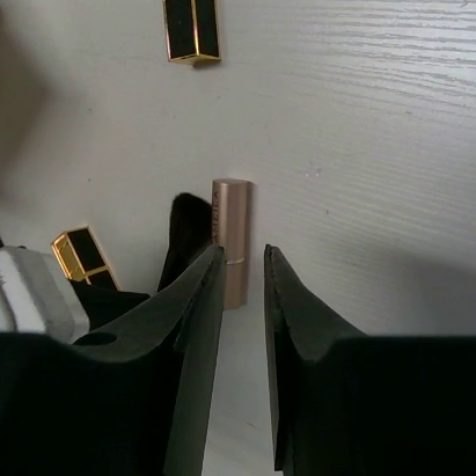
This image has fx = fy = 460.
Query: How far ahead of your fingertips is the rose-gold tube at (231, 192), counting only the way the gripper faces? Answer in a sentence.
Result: The forward distance from the fingertips along the tool axis to the rose-gold tube at (231, 192) is 92 mm.
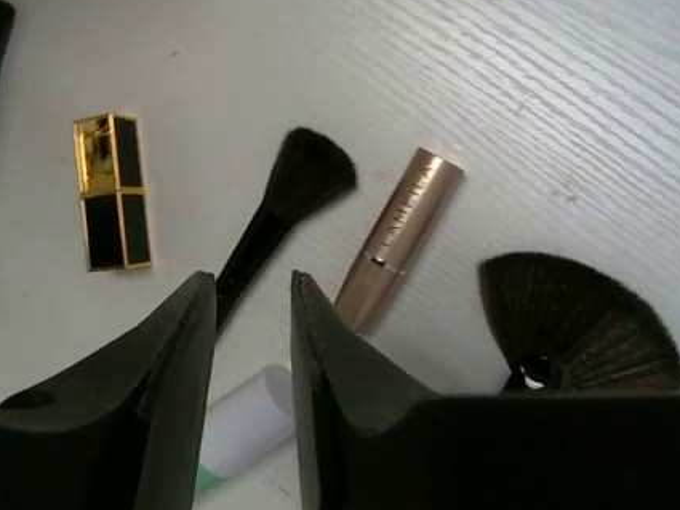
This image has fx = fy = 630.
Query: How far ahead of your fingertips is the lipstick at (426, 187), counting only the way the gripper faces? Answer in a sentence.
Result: The forward distance from the fingertips along the tool axis to the lipstick at (426, 187) is 83 mm.
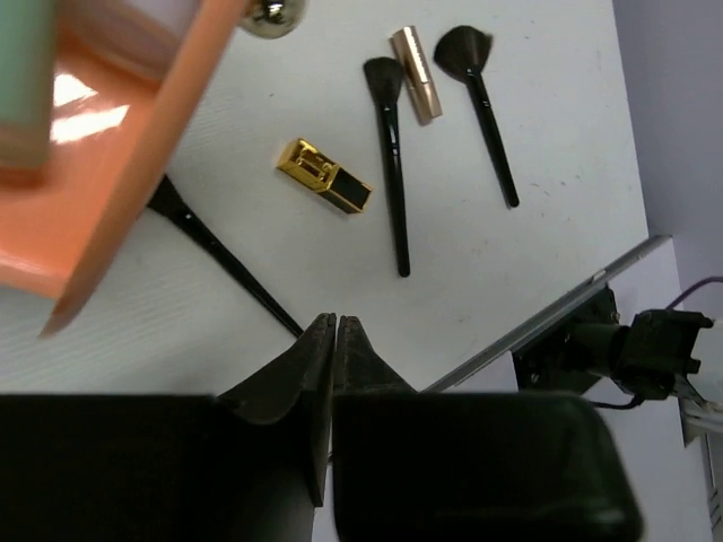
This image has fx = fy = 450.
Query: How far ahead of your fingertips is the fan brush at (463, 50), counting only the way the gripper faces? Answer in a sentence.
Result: The forward distance from the fingertips along the tool axis to the fan brush at (463, 50) is 356 mm.
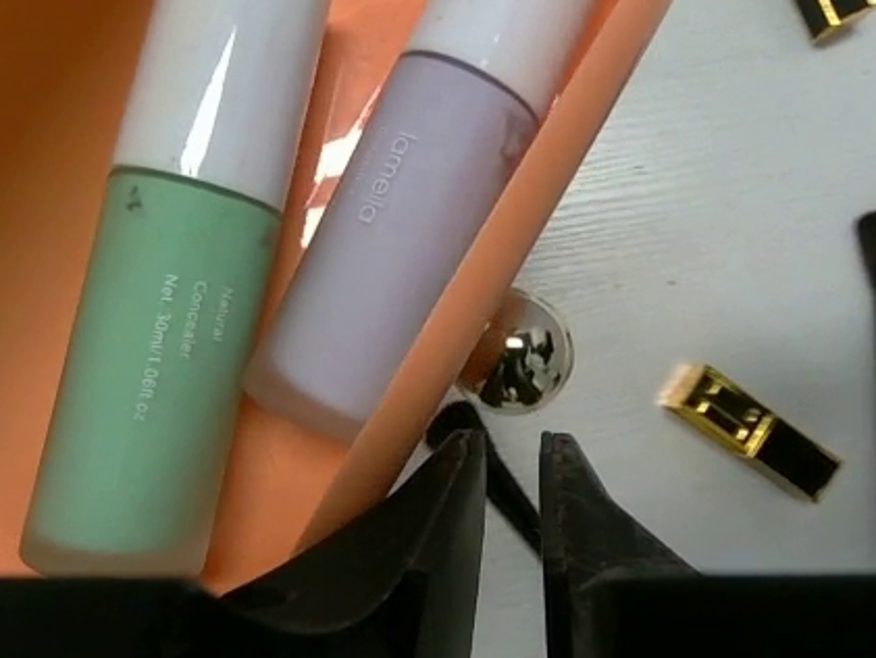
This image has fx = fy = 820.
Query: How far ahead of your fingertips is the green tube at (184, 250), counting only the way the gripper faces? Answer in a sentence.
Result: The forward distance from the fingertips along the tool axis to the green tube at (184, 250) is 20 mm.
